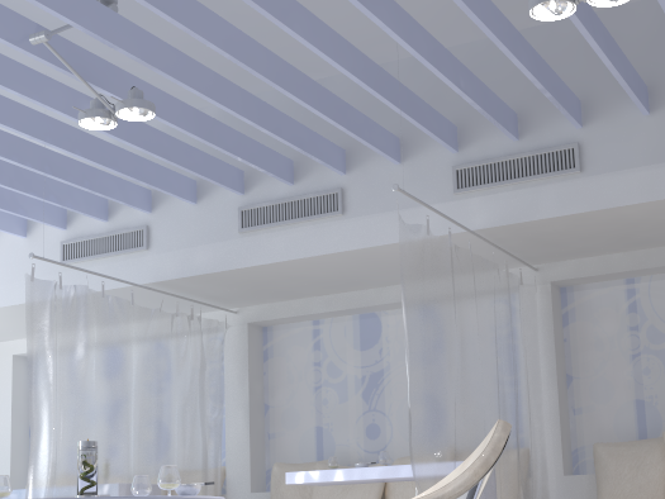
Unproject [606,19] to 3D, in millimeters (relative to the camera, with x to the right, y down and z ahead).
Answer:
(1439, -1204, 5979)

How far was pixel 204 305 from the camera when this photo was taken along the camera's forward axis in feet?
25.7

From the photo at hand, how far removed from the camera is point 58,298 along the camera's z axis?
6364mm

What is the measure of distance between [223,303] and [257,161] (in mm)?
1671

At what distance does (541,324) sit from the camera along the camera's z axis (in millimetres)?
6843

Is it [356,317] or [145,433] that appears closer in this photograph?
[145,433]

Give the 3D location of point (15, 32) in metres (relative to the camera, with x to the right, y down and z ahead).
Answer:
(-1.32, -0.90, 4.77)

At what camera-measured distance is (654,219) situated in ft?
19.7

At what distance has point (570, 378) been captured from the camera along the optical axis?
6.89 metres

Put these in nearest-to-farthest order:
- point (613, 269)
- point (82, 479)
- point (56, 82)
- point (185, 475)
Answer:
point (82, 479) → point (56, 82) → point (613, 269) → point (185, 475)

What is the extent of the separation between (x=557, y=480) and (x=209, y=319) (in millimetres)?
2590

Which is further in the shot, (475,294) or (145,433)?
(145,433)

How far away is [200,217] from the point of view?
7.00 m

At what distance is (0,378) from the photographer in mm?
8891

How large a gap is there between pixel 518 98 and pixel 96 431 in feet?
9.93

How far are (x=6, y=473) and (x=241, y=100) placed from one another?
175 inches

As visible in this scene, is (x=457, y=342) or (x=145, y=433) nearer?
(x=457, y=342)

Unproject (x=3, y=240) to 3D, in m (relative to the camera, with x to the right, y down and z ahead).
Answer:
(-2.26, -0.06, 7.77)

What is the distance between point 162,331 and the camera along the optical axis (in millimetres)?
7146

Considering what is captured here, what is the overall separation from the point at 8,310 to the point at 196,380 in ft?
4.90

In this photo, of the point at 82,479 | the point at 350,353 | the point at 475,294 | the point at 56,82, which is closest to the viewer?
the point at 82,479

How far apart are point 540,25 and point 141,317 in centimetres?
296

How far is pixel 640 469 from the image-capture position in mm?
6240
